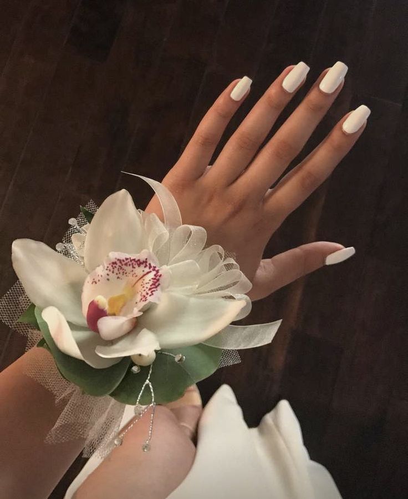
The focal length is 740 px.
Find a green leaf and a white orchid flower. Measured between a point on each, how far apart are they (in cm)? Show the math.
Green leaf: pixel (169, 374), depth ≈ 34.7 cm
White orchid flower: pixel (132, 286), depth ≈ 33.9 cm
Gap across the image ≈ 4.5 cm
Depth gap = 34.7 − 33.9 = 0.8 cm
Total distance = √(gap across the image² + depth gap²) = √(4.5² + 0.8²) = 4.6 cm
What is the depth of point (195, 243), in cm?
37.7
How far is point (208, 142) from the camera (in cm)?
43.8
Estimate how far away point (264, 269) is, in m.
0.47
